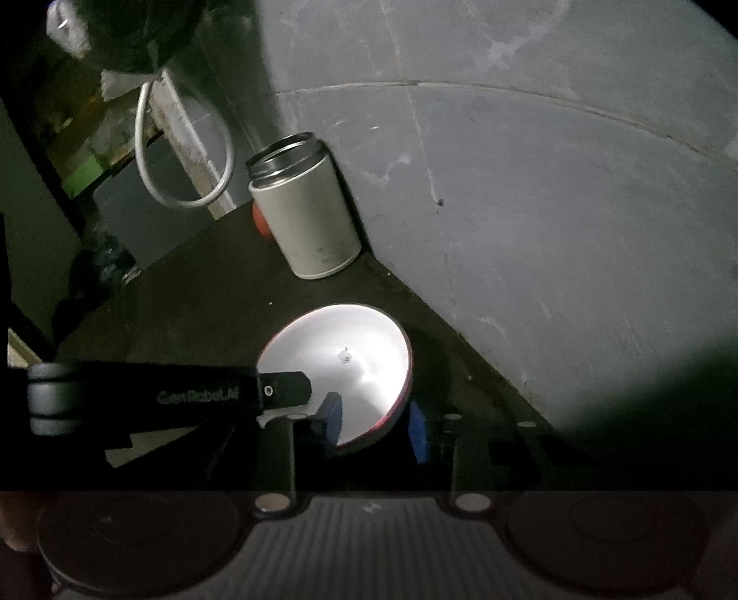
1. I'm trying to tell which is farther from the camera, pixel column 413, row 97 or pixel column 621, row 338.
pixel column 413, row 97
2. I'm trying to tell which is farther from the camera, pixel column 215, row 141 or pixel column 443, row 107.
pixel column 215, row 141
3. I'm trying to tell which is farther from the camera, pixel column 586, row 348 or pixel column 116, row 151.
pixel column 116, row 151
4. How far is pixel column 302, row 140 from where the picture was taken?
0.216 metres
